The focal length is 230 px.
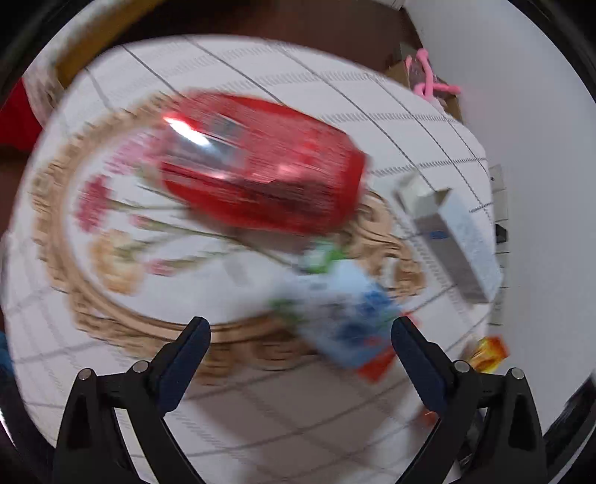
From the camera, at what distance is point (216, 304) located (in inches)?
5.33

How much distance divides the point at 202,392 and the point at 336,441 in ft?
0.380

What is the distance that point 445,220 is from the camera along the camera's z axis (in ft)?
0.460

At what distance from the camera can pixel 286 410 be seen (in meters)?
0.136

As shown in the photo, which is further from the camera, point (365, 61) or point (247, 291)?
point (365, 61)

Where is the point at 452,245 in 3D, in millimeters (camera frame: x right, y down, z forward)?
(117, -6, 147)

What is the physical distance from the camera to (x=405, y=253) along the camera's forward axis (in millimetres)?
166

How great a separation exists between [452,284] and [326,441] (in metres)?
0.176

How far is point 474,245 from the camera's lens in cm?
14.3

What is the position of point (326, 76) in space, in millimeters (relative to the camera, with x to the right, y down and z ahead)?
(25, -168, 171)

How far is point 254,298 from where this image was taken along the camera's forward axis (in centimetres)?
14.1

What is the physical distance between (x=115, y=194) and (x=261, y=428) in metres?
0.205

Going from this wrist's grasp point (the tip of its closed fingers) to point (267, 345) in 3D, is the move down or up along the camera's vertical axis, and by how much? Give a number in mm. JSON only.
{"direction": "down", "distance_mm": 26}

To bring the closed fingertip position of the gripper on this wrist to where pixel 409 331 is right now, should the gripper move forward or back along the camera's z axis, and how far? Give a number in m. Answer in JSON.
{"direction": "back", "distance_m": 0.042}

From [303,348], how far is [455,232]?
13.6cm

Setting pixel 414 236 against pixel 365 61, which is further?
pixel 365 61

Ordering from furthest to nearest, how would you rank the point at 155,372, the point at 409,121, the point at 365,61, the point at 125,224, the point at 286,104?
the point at 365,61
the point at 409,121
the point at 286,104
the point at 125,224
the point at 155,372

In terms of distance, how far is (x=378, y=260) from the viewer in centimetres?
16.1

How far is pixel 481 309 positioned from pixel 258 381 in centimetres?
22.9

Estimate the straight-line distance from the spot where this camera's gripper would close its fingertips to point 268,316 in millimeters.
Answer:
24

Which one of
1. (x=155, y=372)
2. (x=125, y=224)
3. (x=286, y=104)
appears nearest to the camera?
(x=155, y=372)

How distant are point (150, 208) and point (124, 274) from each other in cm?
4.9

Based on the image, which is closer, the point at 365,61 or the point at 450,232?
the point at 450,232

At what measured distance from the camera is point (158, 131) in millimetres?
136

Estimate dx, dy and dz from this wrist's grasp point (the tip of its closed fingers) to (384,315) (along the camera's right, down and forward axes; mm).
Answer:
(51, 3, -3)

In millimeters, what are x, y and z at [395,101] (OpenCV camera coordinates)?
(98, -155, 184)

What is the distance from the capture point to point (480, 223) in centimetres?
19.2
